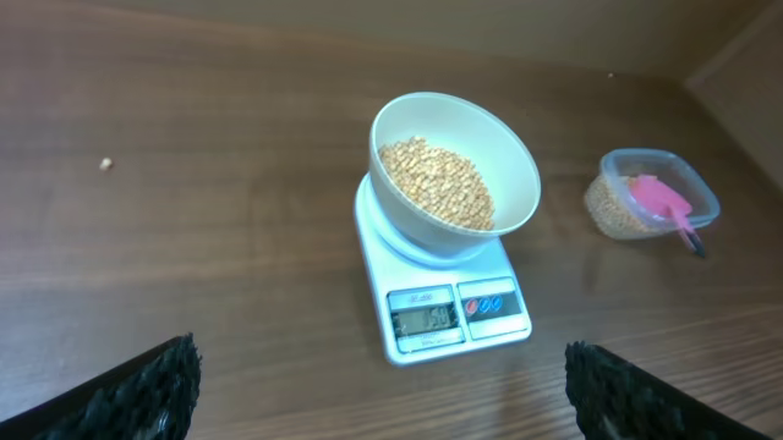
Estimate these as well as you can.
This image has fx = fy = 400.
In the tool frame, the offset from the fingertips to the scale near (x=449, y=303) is 5.3 centimetres to the right, 16.1 centimetres down and 23.0 centimetres forward.
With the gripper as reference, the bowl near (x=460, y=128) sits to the right.
